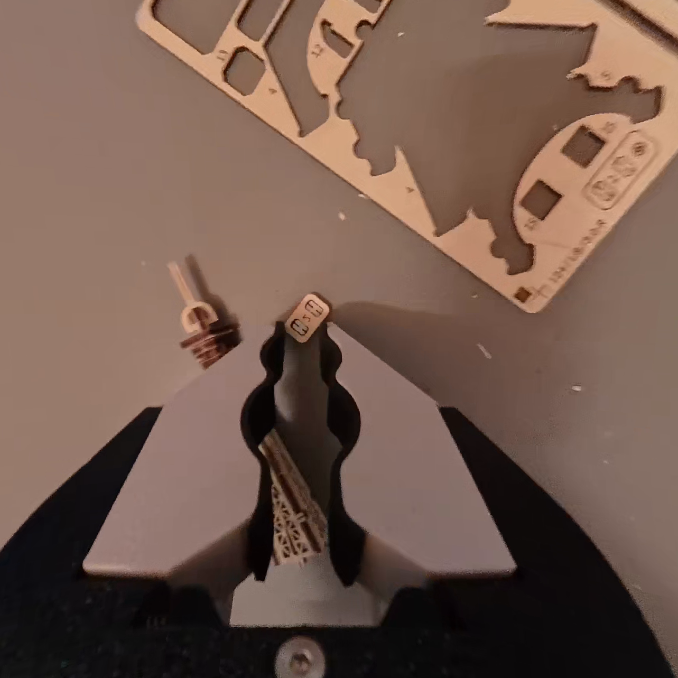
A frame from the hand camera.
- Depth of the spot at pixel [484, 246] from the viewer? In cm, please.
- 14.9 cm
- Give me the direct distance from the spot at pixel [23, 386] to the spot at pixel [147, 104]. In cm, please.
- 11.9 cm
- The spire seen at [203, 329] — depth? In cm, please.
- 14.2 cm
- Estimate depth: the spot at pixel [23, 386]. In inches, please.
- 6.4 in
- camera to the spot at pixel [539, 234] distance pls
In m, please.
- 0.148 m
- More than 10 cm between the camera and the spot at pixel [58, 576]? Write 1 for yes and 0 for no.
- 0
